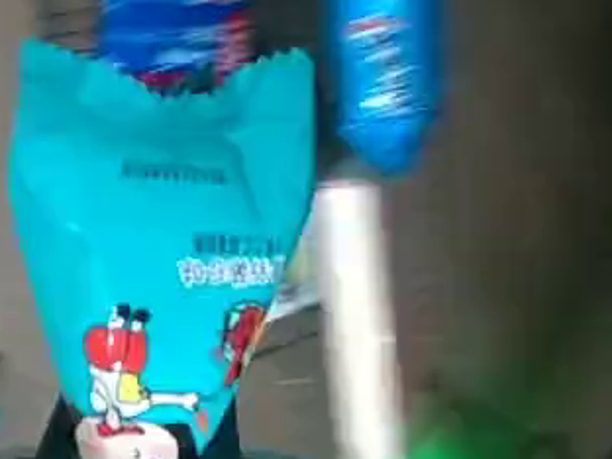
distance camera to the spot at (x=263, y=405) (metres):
0.62
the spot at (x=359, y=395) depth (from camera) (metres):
0.40
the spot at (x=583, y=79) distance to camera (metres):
0.73
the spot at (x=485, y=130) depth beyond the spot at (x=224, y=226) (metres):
0.55
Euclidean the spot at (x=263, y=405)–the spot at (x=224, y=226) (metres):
0.52
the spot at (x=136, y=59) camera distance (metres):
0.44
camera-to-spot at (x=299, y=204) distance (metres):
0.13
